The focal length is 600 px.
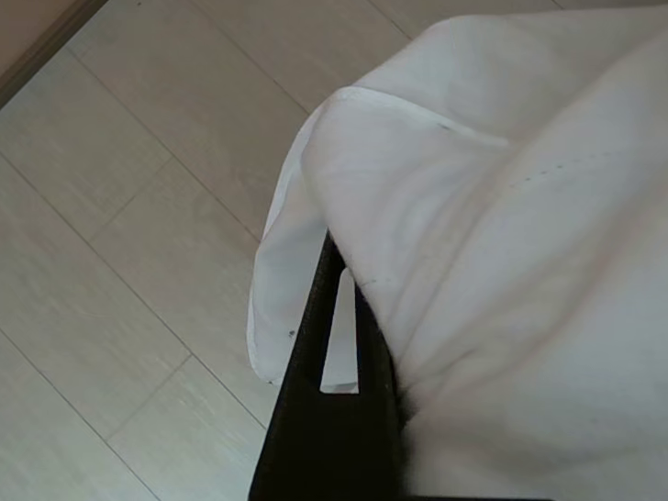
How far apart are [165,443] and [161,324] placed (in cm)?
18.8

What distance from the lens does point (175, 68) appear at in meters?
1.00

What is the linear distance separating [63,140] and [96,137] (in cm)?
5.8

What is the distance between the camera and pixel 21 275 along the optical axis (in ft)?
3.24

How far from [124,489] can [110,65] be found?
0.70 meters

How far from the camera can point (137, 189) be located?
3.236 ft

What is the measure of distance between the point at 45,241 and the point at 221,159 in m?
0.33

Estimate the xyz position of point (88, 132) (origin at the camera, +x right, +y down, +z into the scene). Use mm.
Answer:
(-413, -199, 1001)

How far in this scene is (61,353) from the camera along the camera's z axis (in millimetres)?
972

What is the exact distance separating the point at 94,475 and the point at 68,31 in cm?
73.5

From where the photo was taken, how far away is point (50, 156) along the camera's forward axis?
39.43 inches

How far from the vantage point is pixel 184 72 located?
99.6 cm

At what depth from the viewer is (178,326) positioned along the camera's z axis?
960mm

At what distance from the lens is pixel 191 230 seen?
0.97m

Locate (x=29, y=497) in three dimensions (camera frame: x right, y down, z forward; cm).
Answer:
(-49.0, 39.8, 96.2)

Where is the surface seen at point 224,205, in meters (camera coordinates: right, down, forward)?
(-0.178, -0.074, 0.972)

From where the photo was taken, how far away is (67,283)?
981mm

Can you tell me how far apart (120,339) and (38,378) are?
0.15 metres
